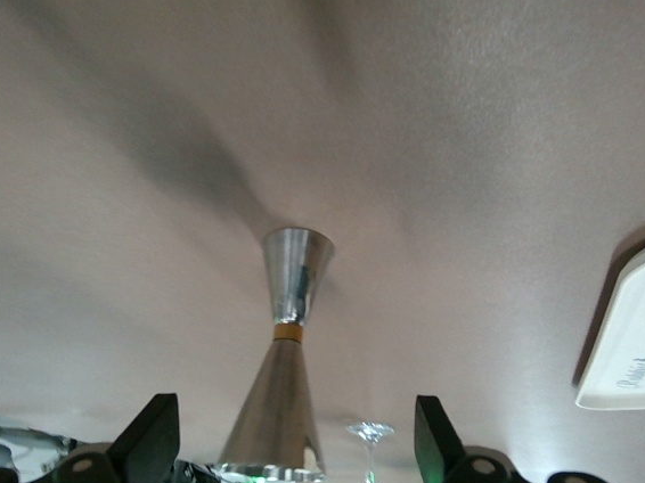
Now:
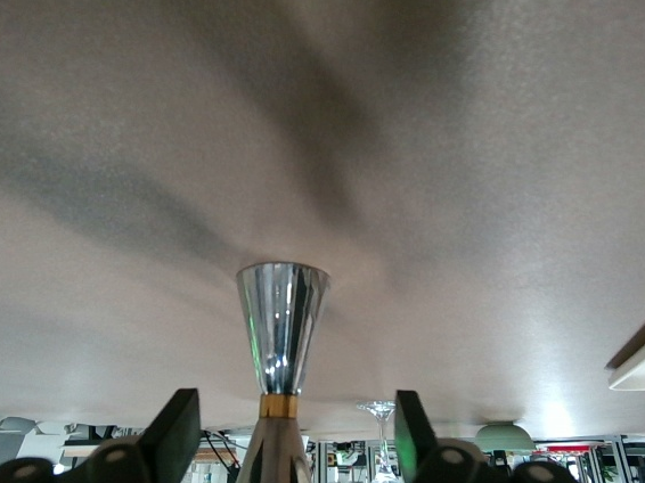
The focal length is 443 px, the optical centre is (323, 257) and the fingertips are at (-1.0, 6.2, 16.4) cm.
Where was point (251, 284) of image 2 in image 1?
[273, 247]
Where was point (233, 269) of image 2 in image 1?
[260, 231]
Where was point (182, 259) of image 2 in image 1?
[216, 209]
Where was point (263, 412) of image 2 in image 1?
[277, 337]
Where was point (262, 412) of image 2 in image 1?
[276, 337]
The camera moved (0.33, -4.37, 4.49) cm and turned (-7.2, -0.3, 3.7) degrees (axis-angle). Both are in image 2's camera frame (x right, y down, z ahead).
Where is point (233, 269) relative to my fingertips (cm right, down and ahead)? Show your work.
Same point in image 1: (260, 231)
Lens distortion: small
With the camera's turn undone = (260, 231) rotated by (7.2, 0.3, -3.7) degrees = (258, 179)
Disparity in y = 179 - 269 = -90 px
Pixels from centre = 179 - 257 = -78 px
Depth = (focal length · move down - pixels from centre · move ahead) / disparity = (443 · (-4.37) - (-78) · 4.49) / (-90) = (-1935.91 - (-350.22)) / (-90) = -1585.69 / (-90) = 17.6 cm
Right of the camera = (x - centre x) · depth / focal length = (233 - 323) · 17.6 / 443 = -3.6 cm
Down from the camera = (y - centre y) · depth / focal length = (269 - 257) · 17.6 / 443 = 0.5 cm
From the fingertips = (right, down, depth) - fingertips = (-3.6, 0.5, 17.6) - (-1.0, 6.2, 16.4) = (-2.6, -5.7, 1.2) cm
Between the fingers? no
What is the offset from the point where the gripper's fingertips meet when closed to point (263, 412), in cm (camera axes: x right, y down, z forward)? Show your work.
Same point in image 1: (277, 337)
Lens distortion: small
With the camera's turn undone = (277, 337) rotated by (7.2, 0.3, -3.7) degrees = (283, 283)
Disparity in y = 283 - 412 = -129 px
Pixels from centre = 283 - 257 = 26 px
Depth = (focal length · move down - pixels from centre · move ahead) / disparity = (443 · (-4.37) - 26 · 4.49) / (-129) = (-1935.91 - 116.74) / (-129) = -2052.65 / (-129) = 15.9 cm
Right of the camera = (x - centre x) · depth / focal length = (263 - 323) · 15.9 / 443 = -2.2 cm
Down from the camera = (y - centre y) · depth / focal length = (412 - 257) · 15.9 / 443 = 5.6 cm
From the fingertips = (right, down, depth) - fingertips = (-2.2, 5.6, 15.9) - (-1.0, 6.2, 16.4) = (-1.2, -0.6, -0.5) cm
Between the fingers? yes
